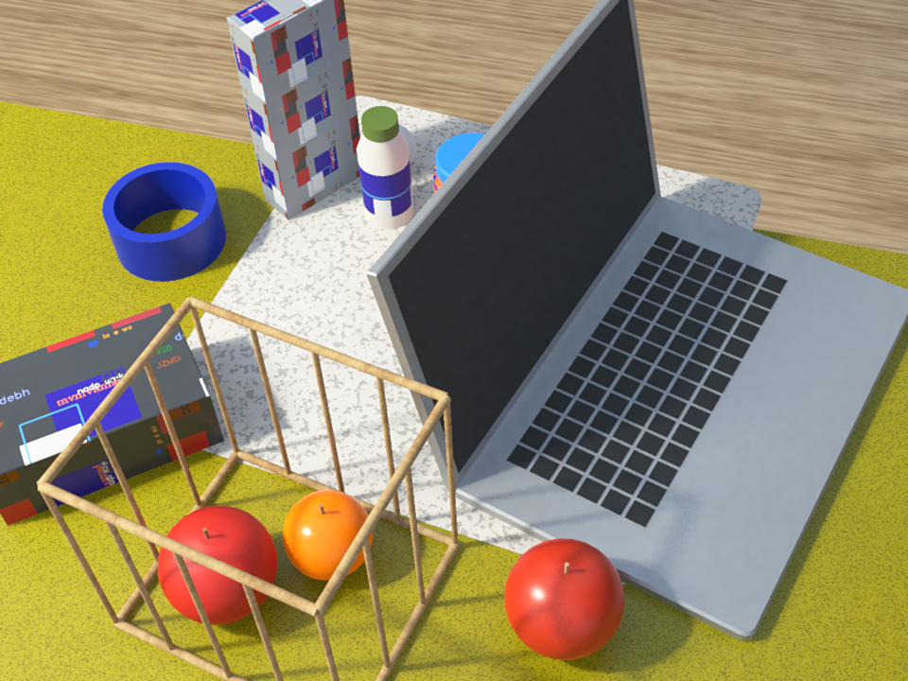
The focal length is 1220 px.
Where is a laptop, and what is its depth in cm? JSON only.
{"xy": [629, 344], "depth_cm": 95.3}
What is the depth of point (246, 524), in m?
0.80
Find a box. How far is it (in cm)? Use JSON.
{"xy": [298, 98], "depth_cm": 98.6}
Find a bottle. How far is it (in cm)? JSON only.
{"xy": [384, 169], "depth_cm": 100.2}
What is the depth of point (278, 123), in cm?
98.7
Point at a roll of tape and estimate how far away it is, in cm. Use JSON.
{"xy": [157, 198], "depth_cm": 106.6}
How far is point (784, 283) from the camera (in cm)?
98.7
